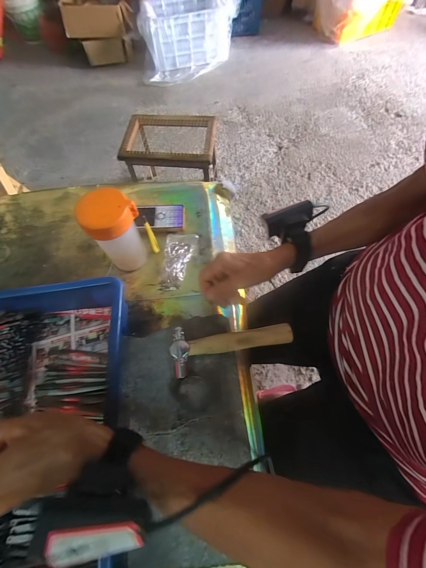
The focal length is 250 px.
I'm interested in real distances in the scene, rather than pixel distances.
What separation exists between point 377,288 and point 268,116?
1.553 metres

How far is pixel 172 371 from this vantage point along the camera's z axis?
310mm

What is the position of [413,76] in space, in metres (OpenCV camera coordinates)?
(1.217, -1.259, 1.507)

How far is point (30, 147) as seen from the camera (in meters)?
1.400

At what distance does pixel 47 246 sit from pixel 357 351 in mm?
522

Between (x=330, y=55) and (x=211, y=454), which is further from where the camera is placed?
(x=330, y=55)

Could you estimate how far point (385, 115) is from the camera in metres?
1.378

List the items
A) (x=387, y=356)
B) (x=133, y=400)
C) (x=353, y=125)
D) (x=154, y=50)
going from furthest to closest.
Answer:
(x=154, y=50) > (x=353, y=125) > (x=133, y=400) > (x=387, y=356)

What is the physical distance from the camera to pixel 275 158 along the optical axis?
50.87 inches

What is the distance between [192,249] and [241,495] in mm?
345

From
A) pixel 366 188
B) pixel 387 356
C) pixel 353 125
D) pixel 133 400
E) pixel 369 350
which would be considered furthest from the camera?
pixel 353 125

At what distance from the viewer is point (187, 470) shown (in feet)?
0.667

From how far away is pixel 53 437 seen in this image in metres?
0.195

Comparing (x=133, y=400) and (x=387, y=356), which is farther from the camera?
(x=133, y=400)

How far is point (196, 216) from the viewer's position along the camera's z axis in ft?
1.574

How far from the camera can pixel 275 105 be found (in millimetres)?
1469

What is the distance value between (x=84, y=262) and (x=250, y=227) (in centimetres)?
82.0

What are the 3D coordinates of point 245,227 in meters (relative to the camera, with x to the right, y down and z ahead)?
(0.148, -0.257, 1.126)

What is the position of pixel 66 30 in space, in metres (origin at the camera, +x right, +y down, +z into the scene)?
(-0.882, -1.526, 1.494)

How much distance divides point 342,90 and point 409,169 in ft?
2.328

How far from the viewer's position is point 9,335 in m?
0.346

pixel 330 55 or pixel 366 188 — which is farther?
pixel 330 55

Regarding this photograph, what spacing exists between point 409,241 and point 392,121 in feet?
5.392
